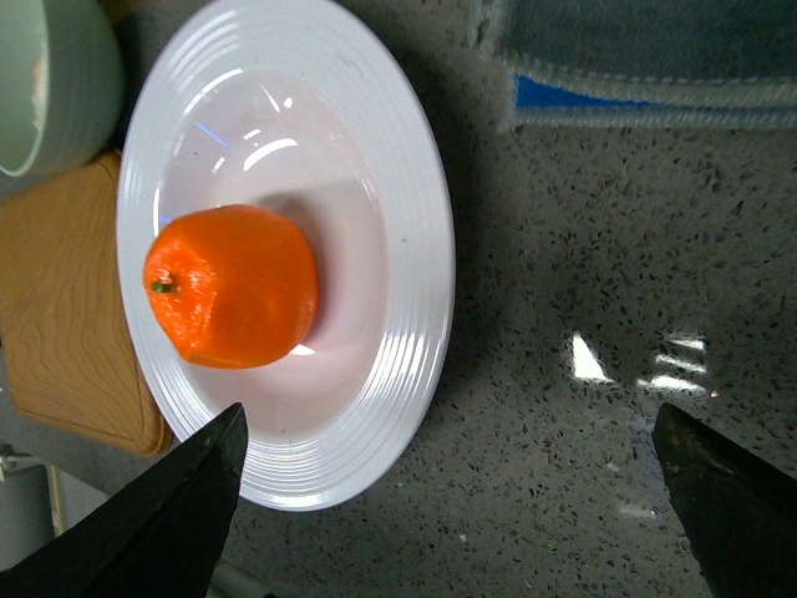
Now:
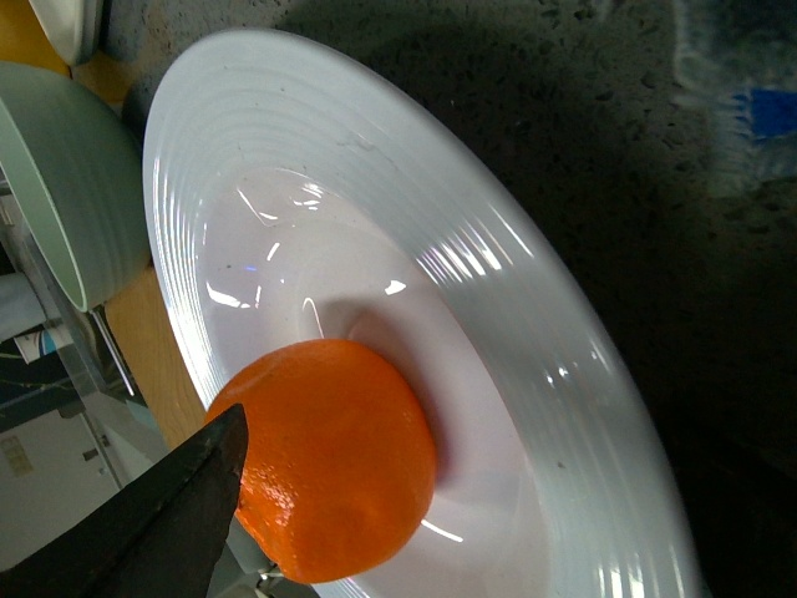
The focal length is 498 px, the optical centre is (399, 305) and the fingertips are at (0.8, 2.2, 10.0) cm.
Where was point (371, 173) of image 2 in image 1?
[347, 78]
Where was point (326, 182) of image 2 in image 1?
[313, 83]
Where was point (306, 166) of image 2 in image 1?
[303, 72]
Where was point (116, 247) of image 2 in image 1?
[82, 124]
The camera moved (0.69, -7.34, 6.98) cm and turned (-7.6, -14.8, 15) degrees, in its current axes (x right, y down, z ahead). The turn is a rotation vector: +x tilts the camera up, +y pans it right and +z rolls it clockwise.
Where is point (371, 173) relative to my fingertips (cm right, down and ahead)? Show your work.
Same point in image 1: (347, 78)
Lens distortion: small
Corrected for the turn = (347, 78) rotated by (7.6, 14.8, -15) degrees = (406, 2)
Disparity in y = 2 - 173 = -171 px
Pixels from centre = 2 - 305 = -303 px
Depth = (focal length * move down - pixels from centre * move ahead) / disparity = (498 * (-7.34) - (-303) * 6.98) / (-171) = (-3655.32 - (-2114.94)) / (-171) = -1540.38 / (-171) = 9.0 cm
Right of the camera = (x - centre x) * depth / focal length = (371 - 399) * 9.0 / 498 = -0.5 cm
Down from the camera = (y - centre y) * depth / focal length = (173 - 305) * 9.0 / 498 = -2.4 cm
Offset = (right, down, depth) - fingertips = (-0.5, -2.4, 9.0) - (0.8, 2.2, 10.0) = (-1.3, -4.6, -1.0) cm
Would the fingertips close on that exact spot? no
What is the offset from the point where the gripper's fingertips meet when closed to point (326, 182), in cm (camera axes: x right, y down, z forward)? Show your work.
Same point in image 1: (313, 83)
Lens distortion: small
Corrected for the turn = (313, 83) rotated by (7.6, 14.8, -15) degrees = (374, 21)
Disparity in y = 21 - 182 = -161 px
Pixels from centre = 21 - 305 = -284 px
Depth = (focal length * move down - pixels from centre * move ahead) / disparity = (498 * (-7.34) - (-284) * 6.98) / (-161) = (-3655.32 - (-1982.32)) / (-161) = -1673 / (-161) = 10.4 cm
Right of the camera = (x - centre x) * depth / focal length = (326 - 399) * 10.4 / 498 = -1.5 cm
Down from the camera = (y - centre y) * depth / focal length = (182 - 305) * 10.4 / 498 = -2.6 cm
Offset = (right, down, depth) - fingertips = (-1.5, -2.6, 10.4) - (0.8, 2.2, 10.0) = (-2.3, -4.8, 0.4) cm
Would the fingertips close on that exact spot? no
